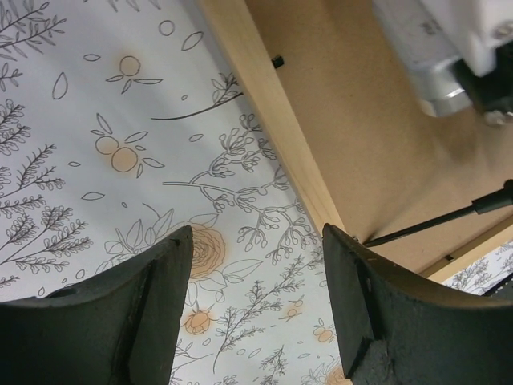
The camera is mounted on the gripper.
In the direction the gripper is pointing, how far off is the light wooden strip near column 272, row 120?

The light wooden strip near column 272, row 120: 39 mm.

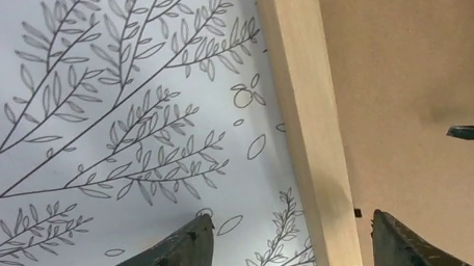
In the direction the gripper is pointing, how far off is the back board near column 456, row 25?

The back board near column 456, row 25: 72 mm.

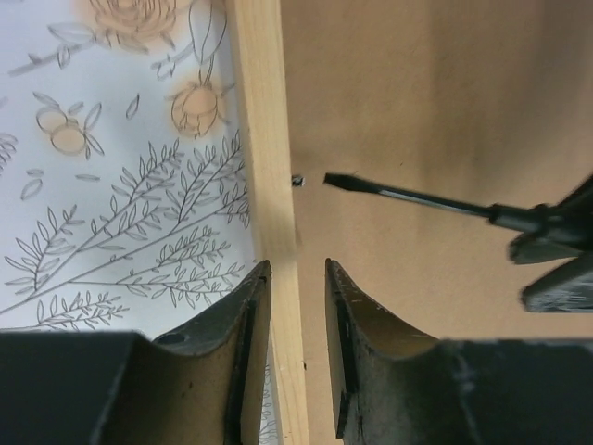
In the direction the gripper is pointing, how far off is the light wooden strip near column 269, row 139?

The light wooden strip near column 269, row 139: 29 mm.

